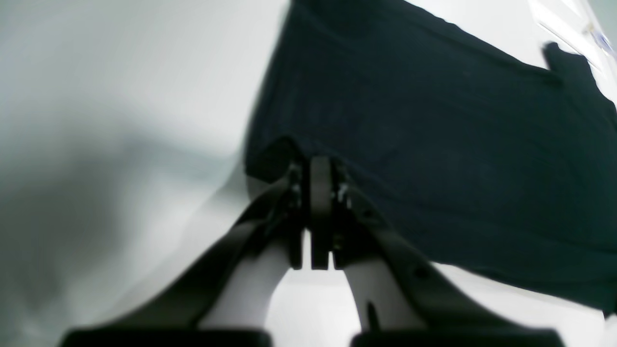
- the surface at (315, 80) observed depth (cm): 27
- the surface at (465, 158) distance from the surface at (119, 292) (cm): 33
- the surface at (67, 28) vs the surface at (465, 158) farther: surface at (465, 158)
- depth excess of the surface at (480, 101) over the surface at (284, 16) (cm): 5
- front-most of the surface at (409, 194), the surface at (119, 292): surface at (119, 292)
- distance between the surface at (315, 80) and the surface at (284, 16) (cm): 8
